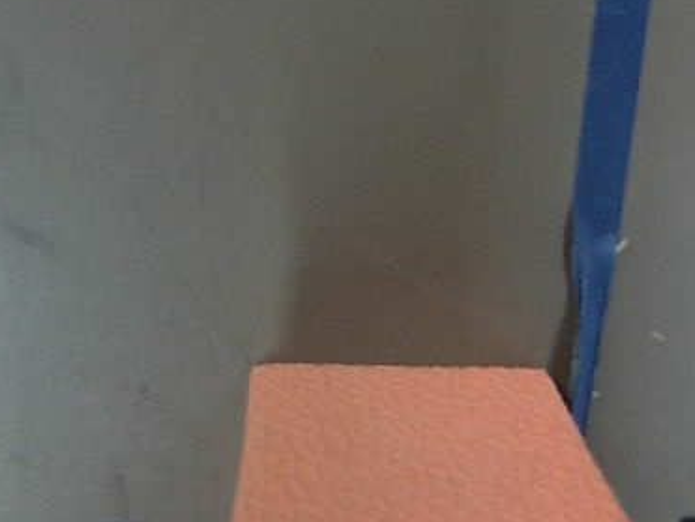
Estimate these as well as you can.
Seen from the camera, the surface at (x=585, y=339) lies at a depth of 18cm.
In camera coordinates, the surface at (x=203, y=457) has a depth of 18cm.
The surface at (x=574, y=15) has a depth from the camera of 16cm.
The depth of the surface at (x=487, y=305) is 17cm.
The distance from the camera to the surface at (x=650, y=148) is 17cm.
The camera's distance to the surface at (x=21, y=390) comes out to 18cm.
